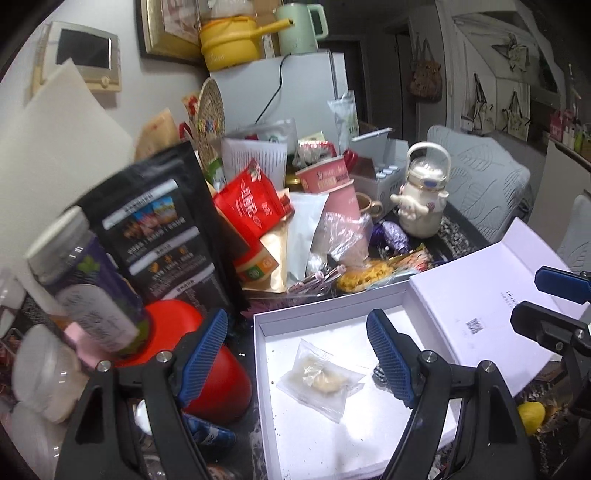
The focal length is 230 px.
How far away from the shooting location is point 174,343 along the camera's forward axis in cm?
15.3

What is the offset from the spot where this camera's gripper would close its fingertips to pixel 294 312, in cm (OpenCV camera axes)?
(0.1, 4.7, 15.7)

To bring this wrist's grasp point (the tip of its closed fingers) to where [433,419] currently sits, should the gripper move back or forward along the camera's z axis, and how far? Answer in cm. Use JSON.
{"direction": "back", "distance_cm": 8.9}

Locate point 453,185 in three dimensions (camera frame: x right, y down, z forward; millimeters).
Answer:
(494, -200, 555)

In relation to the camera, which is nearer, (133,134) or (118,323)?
(118,323)

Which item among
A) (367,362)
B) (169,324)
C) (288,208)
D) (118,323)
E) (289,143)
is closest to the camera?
(118,323)

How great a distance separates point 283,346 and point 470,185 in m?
0.639

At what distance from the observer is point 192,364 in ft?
0.232

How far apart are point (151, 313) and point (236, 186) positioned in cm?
29.7

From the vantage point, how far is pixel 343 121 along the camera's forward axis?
0.455 metres

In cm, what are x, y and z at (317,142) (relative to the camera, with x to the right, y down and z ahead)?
(6.7, -31.2, 60.7)

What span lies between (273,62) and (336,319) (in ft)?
2.775

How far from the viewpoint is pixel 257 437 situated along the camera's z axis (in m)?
0.201

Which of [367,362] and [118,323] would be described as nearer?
[118,323]

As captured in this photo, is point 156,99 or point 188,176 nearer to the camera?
point 188,176

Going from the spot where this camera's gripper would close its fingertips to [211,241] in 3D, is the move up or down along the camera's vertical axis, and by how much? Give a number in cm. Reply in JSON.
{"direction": "up", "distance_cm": 4.4}

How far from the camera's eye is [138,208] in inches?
7.00

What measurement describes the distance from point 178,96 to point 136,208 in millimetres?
650

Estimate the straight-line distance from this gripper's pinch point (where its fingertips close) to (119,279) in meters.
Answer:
0.131

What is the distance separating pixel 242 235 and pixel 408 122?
3.012 meters

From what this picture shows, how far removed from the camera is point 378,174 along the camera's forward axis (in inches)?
19.10

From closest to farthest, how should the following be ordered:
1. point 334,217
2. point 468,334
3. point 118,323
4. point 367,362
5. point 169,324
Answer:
point 118,323 → point 169,324 → point 468,334 → point 367,362 → point 334,217

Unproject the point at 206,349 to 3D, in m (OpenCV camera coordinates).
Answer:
(-0.037, 0.042, 0.085)

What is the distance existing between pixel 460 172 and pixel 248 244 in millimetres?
660

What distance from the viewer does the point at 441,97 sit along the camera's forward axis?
1.304 m

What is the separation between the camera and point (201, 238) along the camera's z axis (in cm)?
22.7

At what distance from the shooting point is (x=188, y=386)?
6.3cm
